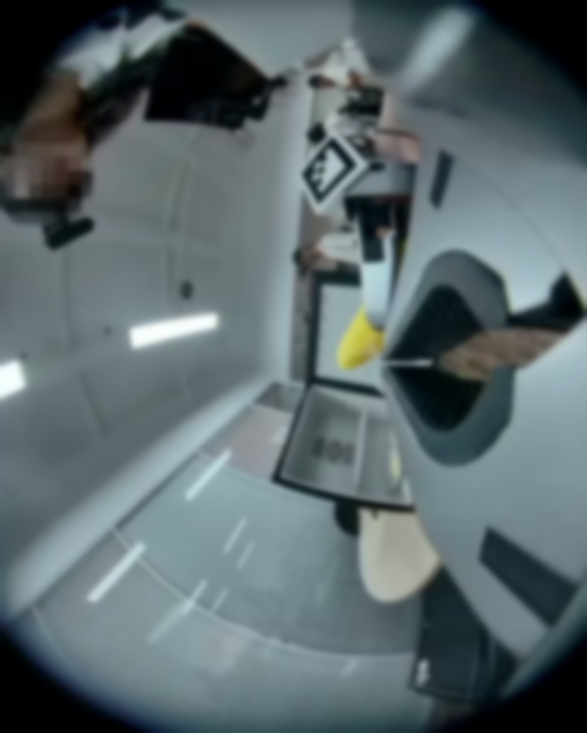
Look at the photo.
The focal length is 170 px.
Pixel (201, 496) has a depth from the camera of 1156 mm.
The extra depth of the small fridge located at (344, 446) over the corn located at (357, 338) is 530 mm.
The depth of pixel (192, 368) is 2535 mm.
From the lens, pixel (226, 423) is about 2065 mm away.
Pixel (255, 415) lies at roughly 2314 mm from the camera.
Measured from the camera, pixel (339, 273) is 457 mm away.
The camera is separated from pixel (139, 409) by 1887 mm.
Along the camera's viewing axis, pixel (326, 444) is 719 mm out.
